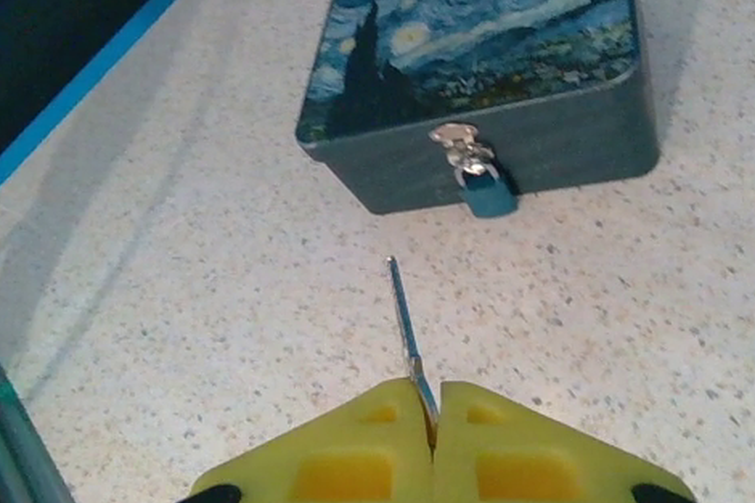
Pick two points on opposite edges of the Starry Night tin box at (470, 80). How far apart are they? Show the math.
Physical size ~ 17.3 cm
Edges: (297, 130), (638, 33)
Size in the image = sqrt((638 - 297)**2 + (130 - 33)**2) = 355 px
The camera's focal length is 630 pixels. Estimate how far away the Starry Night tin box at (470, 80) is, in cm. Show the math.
Distance from the camera = focal length * physical size / size in the image = 630 * 17.3 / 355 = 30.7 cm
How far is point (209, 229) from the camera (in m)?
0.434
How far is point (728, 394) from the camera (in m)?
0.244
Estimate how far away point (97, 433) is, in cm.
37.4
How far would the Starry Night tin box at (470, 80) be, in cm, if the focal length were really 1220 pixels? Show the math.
Distance from the camera = focal length * physical size / size in the image = 1220 * 17.3 / 355 = 59.5 cm
